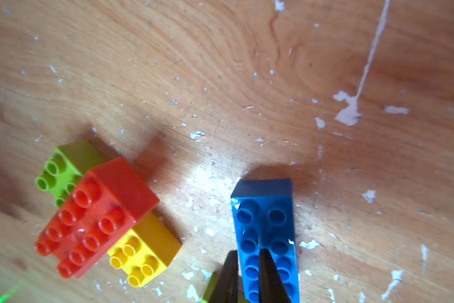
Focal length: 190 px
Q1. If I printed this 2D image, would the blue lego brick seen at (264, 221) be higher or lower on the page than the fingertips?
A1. Higher.

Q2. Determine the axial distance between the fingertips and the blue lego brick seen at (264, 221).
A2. 1.1 cm.

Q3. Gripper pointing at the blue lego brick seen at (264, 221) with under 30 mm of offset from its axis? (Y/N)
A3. Y.

